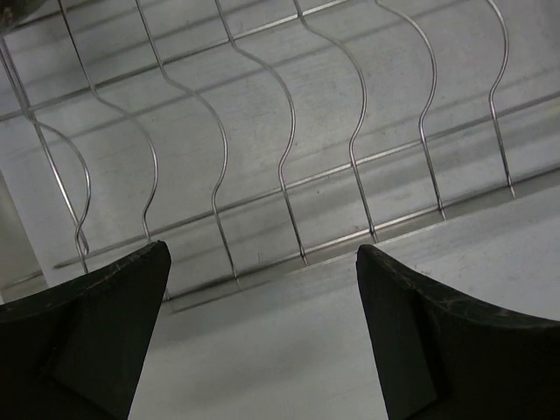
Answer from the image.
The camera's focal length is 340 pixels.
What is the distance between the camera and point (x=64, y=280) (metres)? About 0.233 metres.
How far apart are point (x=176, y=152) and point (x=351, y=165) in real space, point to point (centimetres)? About 11.5 centimetres.
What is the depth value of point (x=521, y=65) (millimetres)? About 220 millimetres.
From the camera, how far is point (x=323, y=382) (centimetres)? About 23.6 centimetres.
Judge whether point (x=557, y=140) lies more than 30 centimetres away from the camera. No.
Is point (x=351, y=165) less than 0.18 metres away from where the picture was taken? No.
